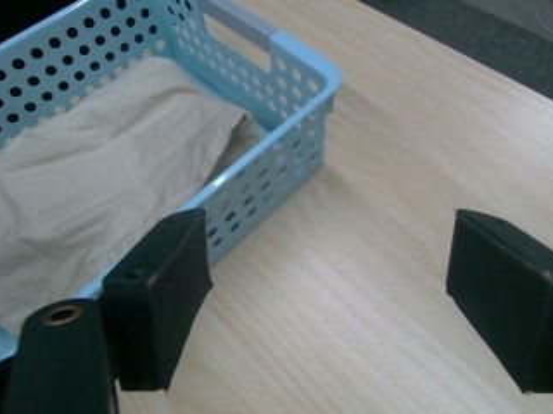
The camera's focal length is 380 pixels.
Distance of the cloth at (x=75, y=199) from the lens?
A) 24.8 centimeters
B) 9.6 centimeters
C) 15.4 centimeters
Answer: A)
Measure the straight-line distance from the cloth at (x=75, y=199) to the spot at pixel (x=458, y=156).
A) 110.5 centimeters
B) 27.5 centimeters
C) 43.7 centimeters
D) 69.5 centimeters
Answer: B)
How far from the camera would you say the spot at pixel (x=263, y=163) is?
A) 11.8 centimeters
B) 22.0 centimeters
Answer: B)
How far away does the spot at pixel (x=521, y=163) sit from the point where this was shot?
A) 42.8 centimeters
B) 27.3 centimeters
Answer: B)
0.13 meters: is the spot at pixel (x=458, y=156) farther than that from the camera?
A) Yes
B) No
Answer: A)
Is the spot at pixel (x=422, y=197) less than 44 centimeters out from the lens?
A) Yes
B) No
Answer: A)
